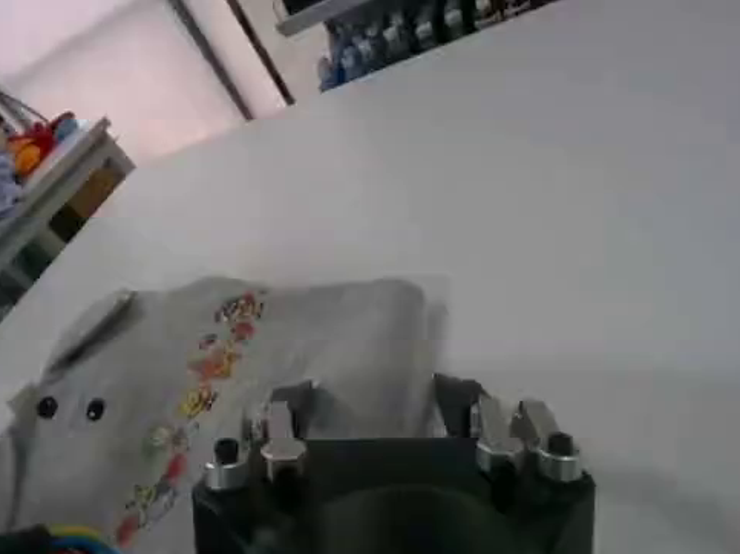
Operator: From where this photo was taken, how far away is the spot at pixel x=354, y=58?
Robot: 1.330 m
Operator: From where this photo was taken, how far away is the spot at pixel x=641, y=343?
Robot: 0.205 m
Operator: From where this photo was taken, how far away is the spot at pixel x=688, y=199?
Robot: 0.244 m
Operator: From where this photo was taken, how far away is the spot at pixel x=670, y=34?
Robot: 0.346 m
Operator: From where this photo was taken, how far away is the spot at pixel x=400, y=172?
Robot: 0.381 m
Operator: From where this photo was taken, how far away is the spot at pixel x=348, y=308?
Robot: 0.270 m
